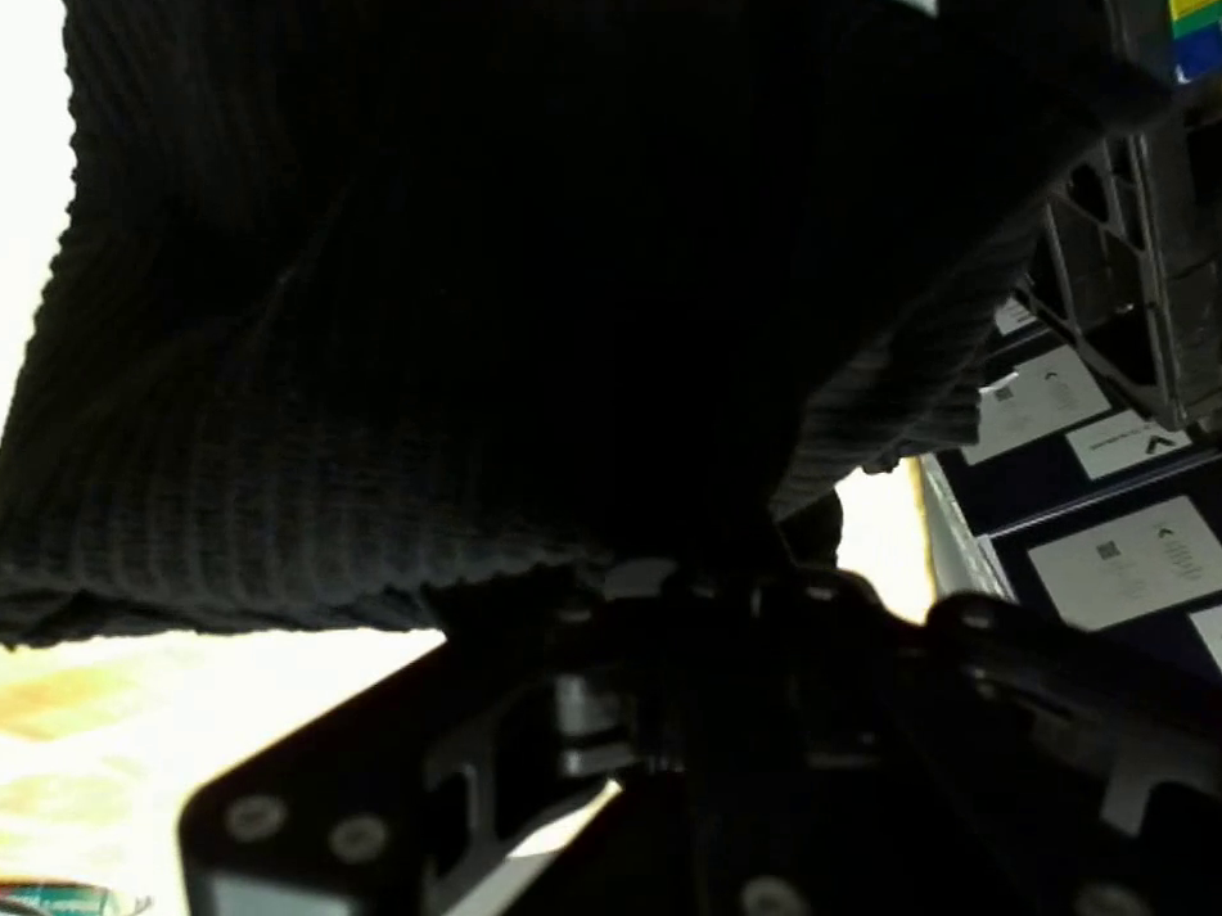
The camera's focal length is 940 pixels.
[request] Measure the width of the white tag at (1145, 560) from the image. I need it in centimetres. Digits only.
[reply] 9
[request] In this picture, how far from the camera is the white tag at (1145, 560)? I need it in centimetres. Digits only.
[reply] 89
